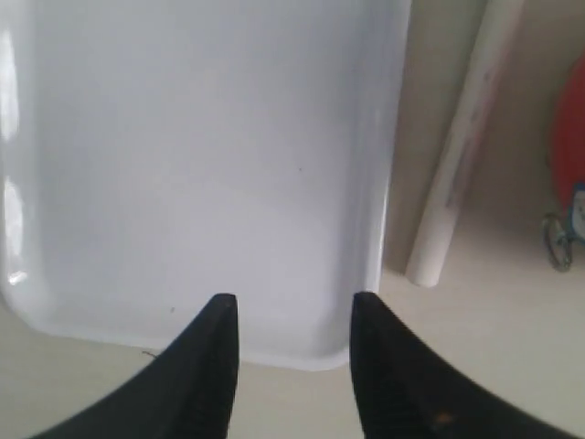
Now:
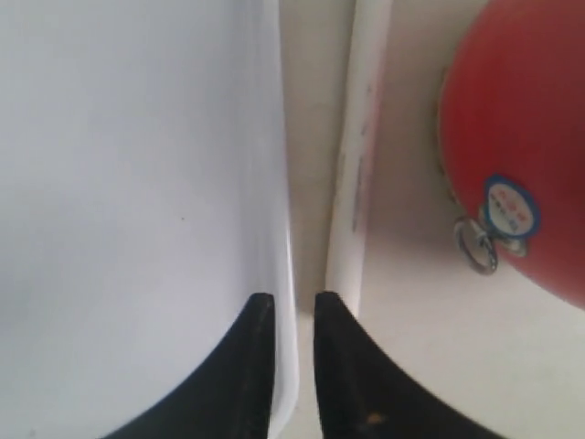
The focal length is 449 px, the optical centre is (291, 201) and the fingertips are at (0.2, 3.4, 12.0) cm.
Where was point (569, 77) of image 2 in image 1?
out of view
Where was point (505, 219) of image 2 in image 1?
[583, 224]
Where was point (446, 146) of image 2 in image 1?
[552, 144]
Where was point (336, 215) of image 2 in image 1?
[434, 190]
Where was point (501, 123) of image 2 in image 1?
out of view
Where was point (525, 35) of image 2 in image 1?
out of view
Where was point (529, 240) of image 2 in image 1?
out of view
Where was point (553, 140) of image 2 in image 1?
out of view
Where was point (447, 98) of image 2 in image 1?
[563, 97]
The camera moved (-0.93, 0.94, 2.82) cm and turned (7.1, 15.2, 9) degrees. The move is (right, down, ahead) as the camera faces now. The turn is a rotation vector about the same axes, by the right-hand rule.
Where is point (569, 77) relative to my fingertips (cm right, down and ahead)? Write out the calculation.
In image 1: out of view, so can't triangulate
Depth ≈ 10.5 cm
Right of the camera = (x - centre x) × depth / focal length = (569 - 291) × 10.5 / 449 = 6.5 cm
Down from the camera = (y - centre y) × depth / focal length = (77 - 201) × 10.5 / 449 = -2.9 cm
From the fingertips = (right, down, depth) - fingertips = (6.5, -2.9, 10.5) - (0.2, 3.4, 12.0) = (6.3, -6.3, -1.5) cm
If I closed now, would that point be between the fingertips? no
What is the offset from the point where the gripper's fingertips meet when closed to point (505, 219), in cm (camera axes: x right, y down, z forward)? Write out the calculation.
In image 1: (583, 224)
Lens distortion: small
With the camera's turn undone = (583, 224) rotated by (-7.1, -15.2, -9) degrees = (441, 242)
Disparity in x = 441 - 505 = -64 px
Pixels from centre = 441 - 291 = 150 px
Depth = (focal length × move right - pixels from centre × move ahead) / disparity = (449 × (-0.93) - 150 × 2.82) / (-64) = (-417.57 - 423) / (-64) = -840.57 / (-64) = 13.1 cm
Right of the camera = (x - centre x) × depth / focal length = (505 - 291) × 13.1 / 449 = 6.2 cm
Down from the camera = (y - centre y) × depth / focal length = (219 - 201) × 13.1 / 449 = 0.5 cm
From the fingertips = (right, down, depth) - fingertips = (6.2, 0.5, 13.1) - (0.2, 3.4, 12.0) = (6.0, -2.9, 1.1) cm
If I closed now, would that point be between the fingertips? no
